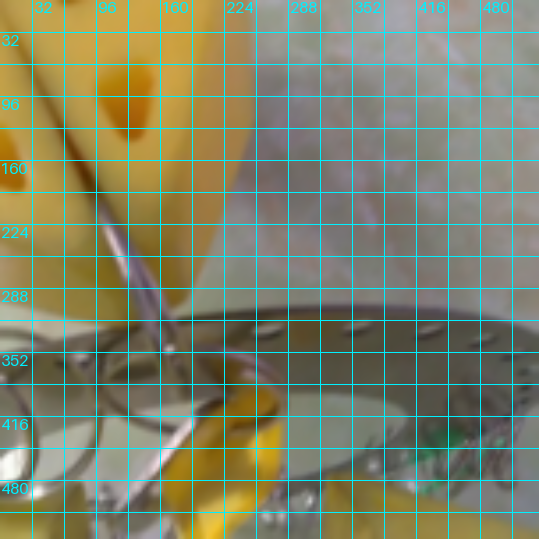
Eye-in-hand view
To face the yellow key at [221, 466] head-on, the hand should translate 0.2 centimetres to the right and 1.2 centimetres up.
